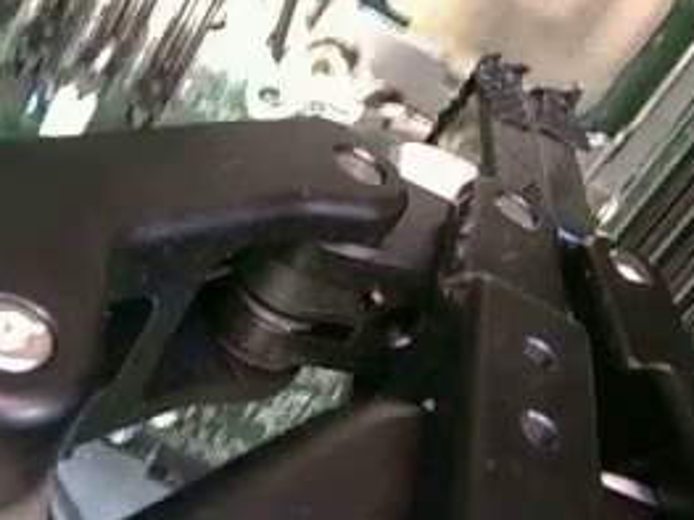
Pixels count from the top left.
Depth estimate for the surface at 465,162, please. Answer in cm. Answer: Roughly 14.0 centimetres.
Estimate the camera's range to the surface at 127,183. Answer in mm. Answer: Close to 92 millimetres.
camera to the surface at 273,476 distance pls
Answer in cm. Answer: It's 7.5 centimetres away.
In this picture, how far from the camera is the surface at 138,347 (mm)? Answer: It's about 98 millimetres away.
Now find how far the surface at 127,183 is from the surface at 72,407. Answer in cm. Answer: ~2.7 centimetres
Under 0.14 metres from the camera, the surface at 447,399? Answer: yes
